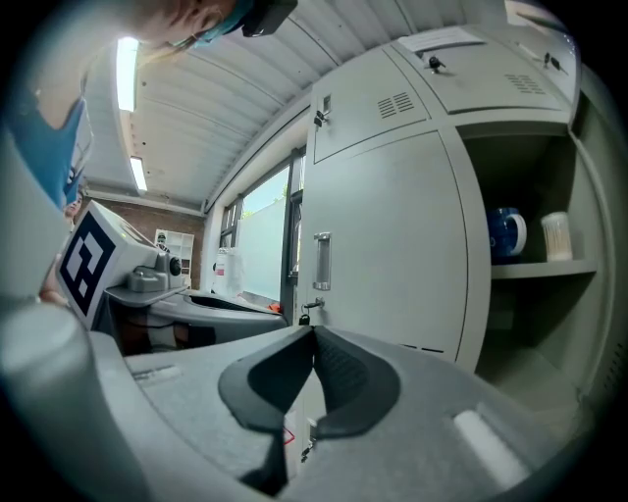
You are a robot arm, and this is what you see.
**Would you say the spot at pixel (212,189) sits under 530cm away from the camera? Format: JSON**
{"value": true}

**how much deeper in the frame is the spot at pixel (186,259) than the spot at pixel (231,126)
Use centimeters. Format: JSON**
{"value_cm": 180}

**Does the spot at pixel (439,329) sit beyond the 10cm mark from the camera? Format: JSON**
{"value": true}

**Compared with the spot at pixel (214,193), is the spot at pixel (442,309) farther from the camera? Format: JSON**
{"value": false}

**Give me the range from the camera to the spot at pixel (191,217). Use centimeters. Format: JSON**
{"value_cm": 339}

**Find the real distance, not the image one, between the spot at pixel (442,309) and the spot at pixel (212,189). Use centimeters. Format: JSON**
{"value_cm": 418}

